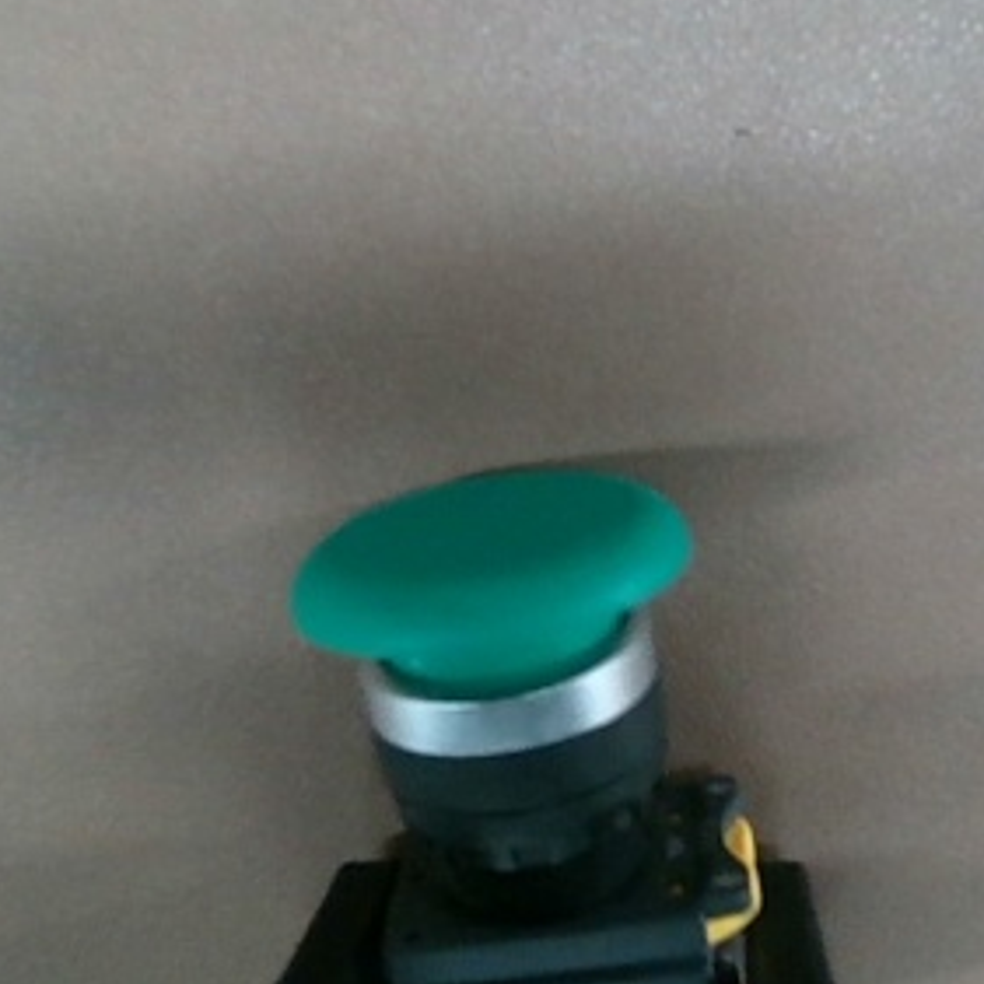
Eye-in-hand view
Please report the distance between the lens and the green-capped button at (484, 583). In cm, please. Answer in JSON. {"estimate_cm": 12.7}
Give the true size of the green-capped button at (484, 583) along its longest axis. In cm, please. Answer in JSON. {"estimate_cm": 3.9}
